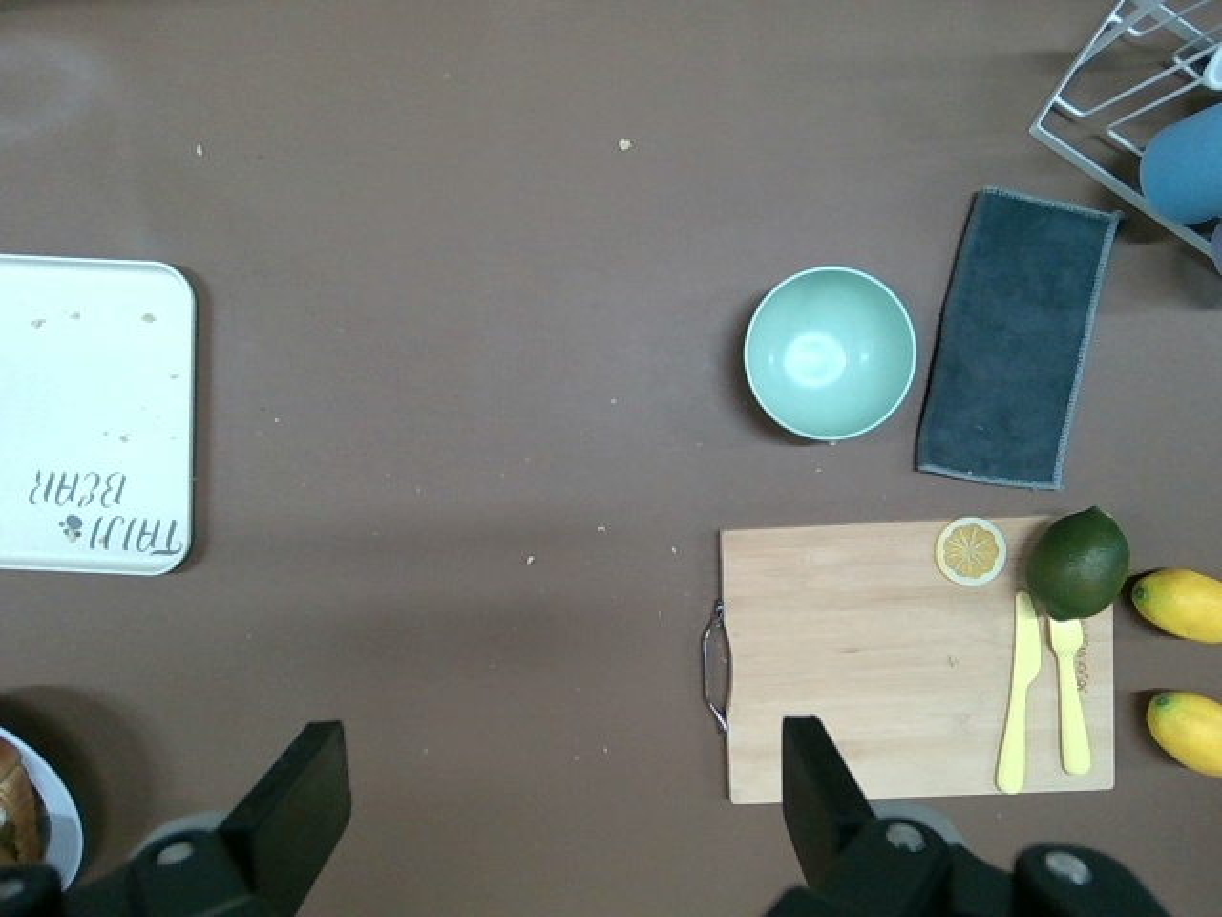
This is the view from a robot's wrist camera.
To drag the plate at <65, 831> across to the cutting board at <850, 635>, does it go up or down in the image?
up
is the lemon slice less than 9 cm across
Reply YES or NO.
YES
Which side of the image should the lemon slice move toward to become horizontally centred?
left
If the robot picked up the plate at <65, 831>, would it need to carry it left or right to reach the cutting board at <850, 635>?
right
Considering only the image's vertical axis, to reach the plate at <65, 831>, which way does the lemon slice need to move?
down
